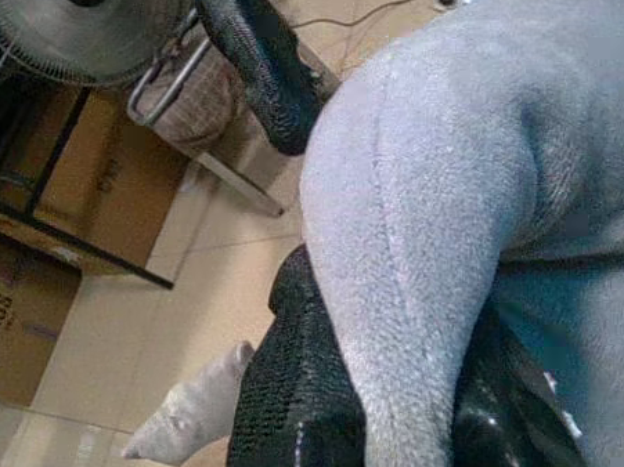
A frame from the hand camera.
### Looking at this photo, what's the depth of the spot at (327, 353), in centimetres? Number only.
6.5

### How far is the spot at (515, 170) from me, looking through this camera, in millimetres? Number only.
71

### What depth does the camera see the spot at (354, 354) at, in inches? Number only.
2.5

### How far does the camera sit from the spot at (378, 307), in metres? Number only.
0.062

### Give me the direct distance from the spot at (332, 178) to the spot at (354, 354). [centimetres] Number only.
2.2

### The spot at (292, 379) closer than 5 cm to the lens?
no

